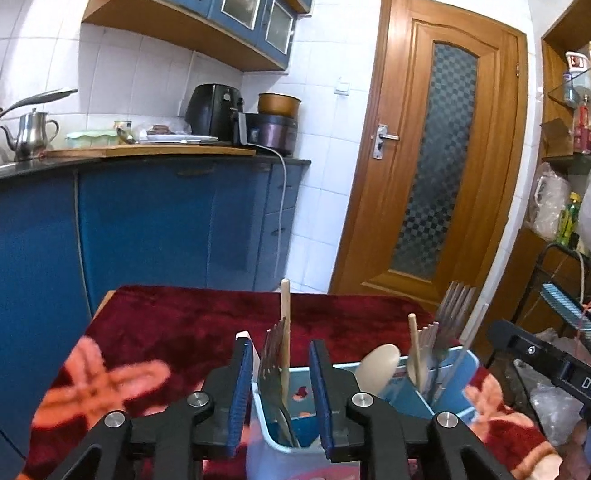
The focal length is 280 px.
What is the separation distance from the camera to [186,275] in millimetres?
859

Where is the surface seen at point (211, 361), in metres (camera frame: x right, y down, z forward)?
(-0.093, 0.134, 0.282)

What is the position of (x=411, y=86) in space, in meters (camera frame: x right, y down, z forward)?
(0.576, -0.779, 1.164)

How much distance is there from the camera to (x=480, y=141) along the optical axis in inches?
44.73

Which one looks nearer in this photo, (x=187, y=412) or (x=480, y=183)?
(x=187, y=412)

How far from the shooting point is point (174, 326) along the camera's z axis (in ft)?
1.056

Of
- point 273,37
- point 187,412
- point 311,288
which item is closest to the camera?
point 187,412

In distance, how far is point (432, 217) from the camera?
4.330ft

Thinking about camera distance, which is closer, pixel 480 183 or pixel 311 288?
pixel 480 183

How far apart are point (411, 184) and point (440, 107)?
443 mm

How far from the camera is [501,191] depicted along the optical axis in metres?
1.154

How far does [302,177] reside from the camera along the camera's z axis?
1.577 meters

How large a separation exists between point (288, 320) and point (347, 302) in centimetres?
34.6

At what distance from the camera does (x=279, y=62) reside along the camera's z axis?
1328 millimetres

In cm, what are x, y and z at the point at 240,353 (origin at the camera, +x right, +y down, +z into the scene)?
(-2.1, 4.4, 10.2)

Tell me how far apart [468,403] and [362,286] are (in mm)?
1328

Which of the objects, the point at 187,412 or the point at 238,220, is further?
the point at 238,220

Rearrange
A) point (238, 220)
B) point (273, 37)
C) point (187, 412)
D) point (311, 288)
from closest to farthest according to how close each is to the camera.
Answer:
1. point (187, 412)
2. point (238, 220)
3. point (273, 37)
4. point (311, 288)

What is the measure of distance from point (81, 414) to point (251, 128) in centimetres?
136.4

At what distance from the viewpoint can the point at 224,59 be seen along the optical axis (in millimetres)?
1283

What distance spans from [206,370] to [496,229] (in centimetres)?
150.5

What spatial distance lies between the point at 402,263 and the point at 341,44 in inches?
50.33

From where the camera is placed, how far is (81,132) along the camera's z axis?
68.9 centimetres
